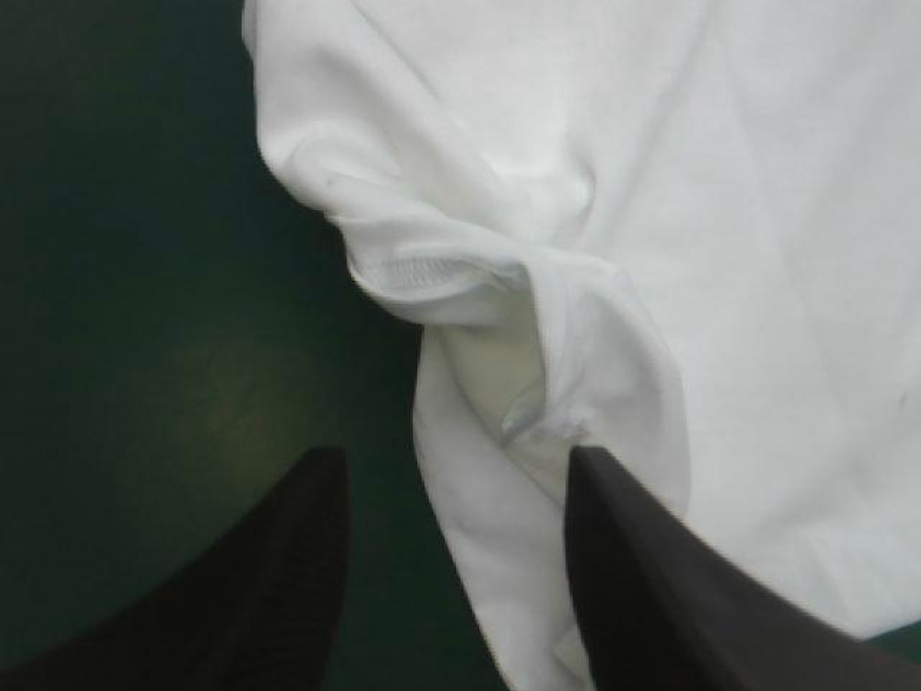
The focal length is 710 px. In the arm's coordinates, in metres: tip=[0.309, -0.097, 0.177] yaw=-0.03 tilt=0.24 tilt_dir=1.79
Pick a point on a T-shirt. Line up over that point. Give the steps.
T-shirt: at (691, 215)
Where the gripper would land: (476, 389)
Offset right in the picture ≈ 0.061 m
Offset up in the picture ≈ 0.046 m
Picture right, in the arm's axes = (cos(yaw), sin(yaw)) = (cos(-0.03), sin(-0.03)) = (1.000, -0.030)
Picture up, in the arm's axes = (-sin(yaw), cos(yaw)) = (0.030, 1.000)
Move = offset right × picture right + offset up × picture up = 0.061 × (1.000, -0.030) + 0.046 × (0.030, 1.000) = (0.062, 0.044) m
Goal = tip + move = (0.309, -0.097) + (0.062, 0.044) = (0.371, -0.053) m
Distance to move = √(0.062² + 0.044²) = 0.076 m
Lined up to begin with (within 0.02 m)? 0.076 ≥ 0.02, so no
